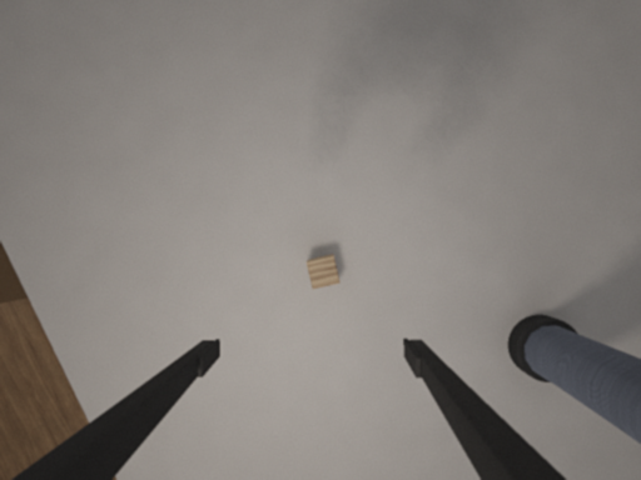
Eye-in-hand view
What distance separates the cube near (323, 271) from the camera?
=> approx. 344 millimeters
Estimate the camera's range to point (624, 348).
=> approx. 369 millimeters
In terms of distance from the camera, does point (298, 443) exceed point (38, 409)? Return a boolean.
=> false
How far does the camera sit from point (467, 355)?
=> approx. 376 millimeters
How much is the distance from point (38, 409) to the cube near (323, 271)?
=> approx. 1807 millimeters
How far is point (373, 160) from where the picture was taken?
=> approx. 379 millimeters
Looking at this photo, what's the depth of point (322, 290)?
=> approx. 383 millimeters
